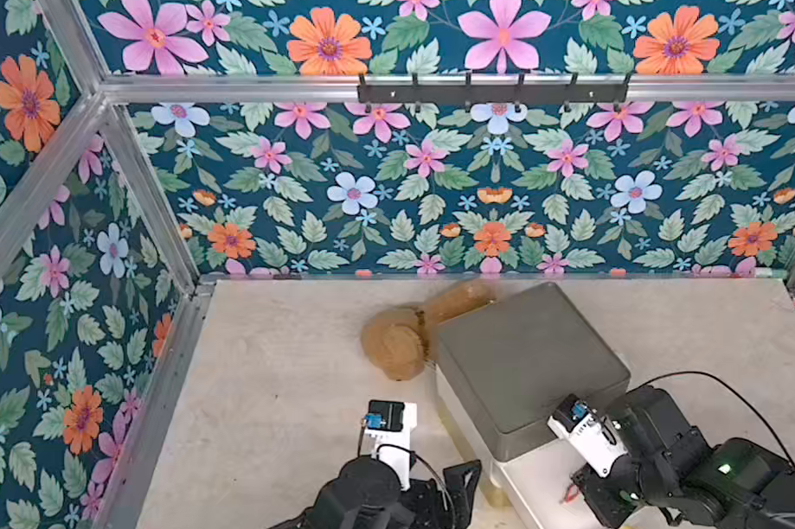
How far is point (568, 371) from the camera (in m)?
0.825
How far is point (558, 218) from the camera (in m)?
1.166
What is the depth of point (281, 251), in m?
1.220
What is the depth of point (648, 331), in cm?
115.8
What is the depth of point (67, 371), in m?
0.918
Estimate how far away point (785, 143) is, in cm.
104.9
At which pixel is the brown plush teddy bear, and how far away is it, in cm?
(401, 340), 99.3 cm
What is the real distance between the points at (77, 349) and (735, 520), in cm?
91.4
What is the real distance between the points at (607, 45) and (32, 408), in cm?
94.5
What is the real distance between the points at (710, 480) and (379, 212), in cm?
78.2
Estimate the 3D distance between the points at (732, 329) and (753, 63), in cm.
44.9
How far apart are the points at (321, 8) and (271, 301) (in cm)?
53.0
